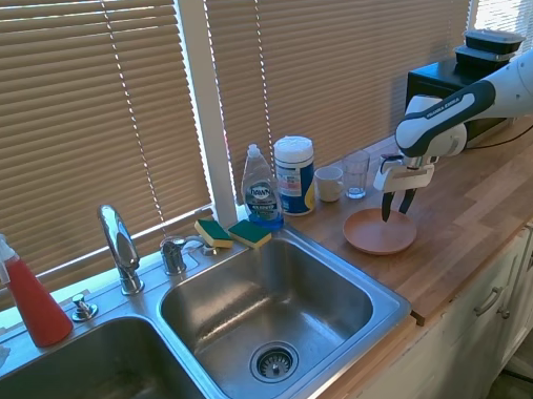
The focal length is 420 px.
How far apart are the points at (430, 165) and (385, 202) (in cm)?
15.9
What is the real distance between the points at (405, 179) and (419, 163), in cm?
6.0
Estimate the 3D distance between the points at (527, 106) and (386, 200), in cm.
43.5
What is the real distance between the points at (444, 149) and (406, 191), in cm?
23.9
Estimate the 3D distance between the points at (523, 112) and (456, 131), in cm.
17.0
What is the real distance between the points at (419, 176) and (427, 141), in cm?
25.1
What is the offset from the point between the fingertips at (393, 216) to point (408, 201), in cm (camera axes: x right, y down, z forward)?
4.1, -4.4, -0.4
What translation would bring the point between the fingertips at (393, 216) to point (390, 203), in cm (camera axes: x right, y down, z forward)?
-1.7, -4.0, -5.5
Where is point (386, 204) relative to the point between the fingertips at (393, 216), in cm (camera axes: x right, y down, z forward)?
-2.8, -3.7, -5.4
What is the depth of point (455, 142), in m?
0.971
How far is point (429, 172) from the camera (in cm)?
116.6
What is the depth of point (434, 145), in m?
0.938
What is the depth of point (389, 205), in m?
1.127
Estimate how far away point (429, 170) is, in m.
1.162
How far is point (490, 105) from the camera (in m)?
0.809
